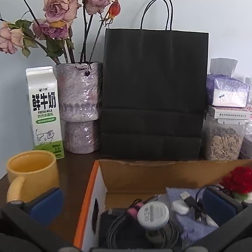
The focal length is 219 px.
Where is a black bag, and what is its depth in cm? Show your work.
Location: (154, 91)
Edge pixels: (103, 75), (205, 80)
Apparent size = √((205 - 103)² + (80 - 75)²) = 102 px
True size ≈ 24.7 cm
Distance = focal length · true size / apparent size = 219 · 24.7 / 102 = 53.0 cm
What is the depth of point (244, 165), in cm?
40.1
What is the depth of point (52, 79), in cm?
48.6
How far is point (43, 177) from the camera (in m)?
0.335
